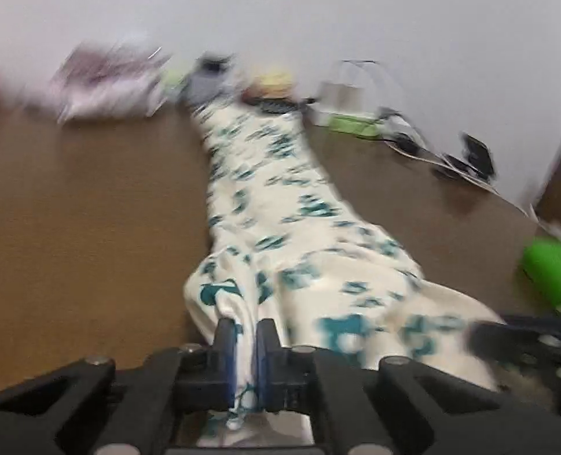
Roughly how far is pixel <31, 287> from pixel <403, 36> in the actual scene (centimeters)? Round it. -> 90 cm
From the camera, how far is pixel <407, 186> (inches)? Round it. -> 22 in
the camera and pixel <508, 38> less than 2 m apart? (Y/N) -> Y
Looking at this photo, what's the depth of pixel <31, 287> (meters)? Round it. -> 0.23 m
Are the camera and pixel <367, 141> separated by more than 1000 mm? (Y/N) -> N
